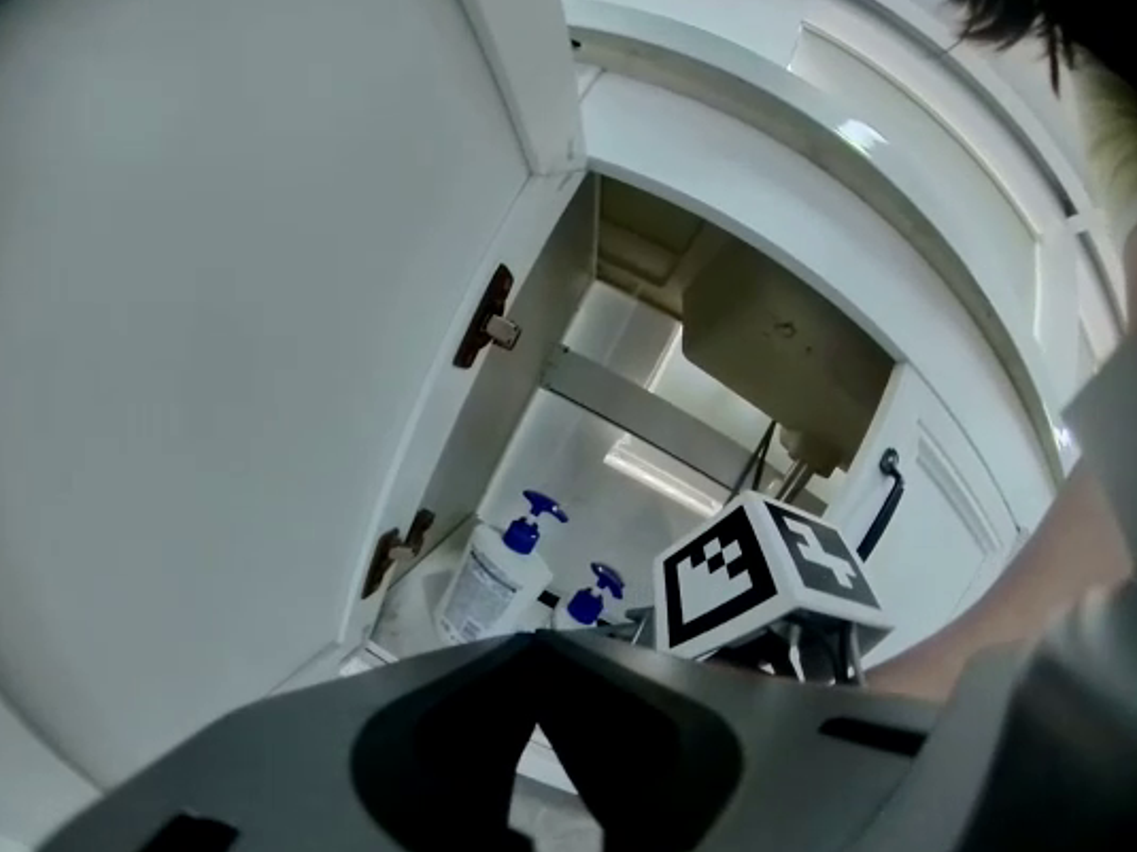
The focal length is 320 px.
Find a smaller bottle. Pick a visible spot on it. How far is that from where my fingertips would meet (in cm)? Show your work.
Where the fingertips would meet: pixel (558, 621), depth ~ 11.0 cm
Smaller bottle: pixel (500, 578), depth ~ 27.9 cm
Ahead = object depth - fingertip depth = 27.9 - 11.0 = 16.9 cm
Right of the fingertips ~ -4.0 cm
Down from the fingertips ~ 4.1 cm
Distance = sqrt(ahead**2 + right**2 + down**2) = sqrt(16.9**2 + (-4.0)**2 + 4.1**2) = 17.8 cm
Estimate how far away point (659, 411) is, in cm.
56.7
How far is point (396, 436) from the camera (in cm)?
16.0
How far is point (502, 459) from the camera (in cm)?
64.9
